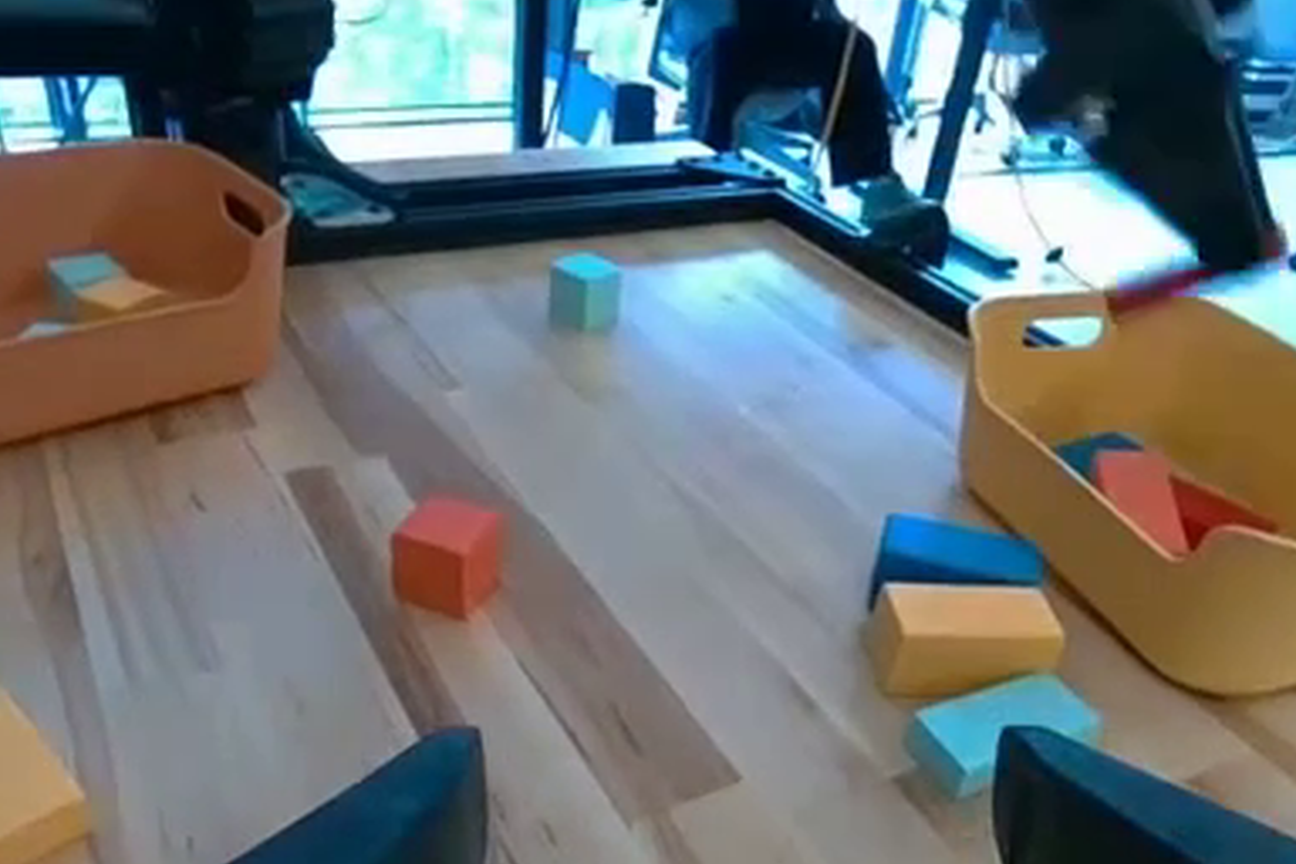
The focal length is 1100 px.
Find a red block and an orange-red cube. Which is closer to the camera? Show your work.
Red block: at (1128, 467), depth ≈ 47.8 cm
Orange-red cube: at (447, 545), depth ≈ 38.8 cm
Comparison: 38.8 < 47.8
Closer to the camera: orange-red cube
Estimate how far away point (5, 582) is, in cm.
39.2
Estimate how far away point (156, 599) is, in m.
0.394
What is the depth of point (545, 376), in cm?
56.4
